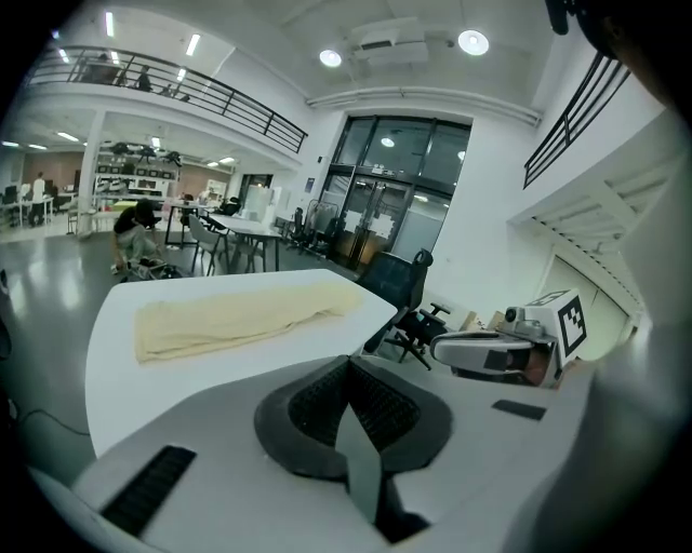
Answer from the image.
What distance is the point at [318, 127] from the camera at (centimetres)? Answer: Around 422.1 cm.
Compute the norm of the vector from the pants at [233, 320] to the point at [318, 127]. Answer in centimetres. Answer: About 629.6 cm.
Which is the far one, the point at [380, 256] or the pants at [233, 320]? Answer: It's the point at [380, 256].
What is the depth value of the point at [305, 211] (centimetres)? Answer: Approximately 473.7 cm.
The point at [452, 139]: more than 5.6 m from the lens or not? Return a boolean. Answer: False
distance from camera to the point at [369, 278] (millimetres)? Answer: 1497 mm or so.
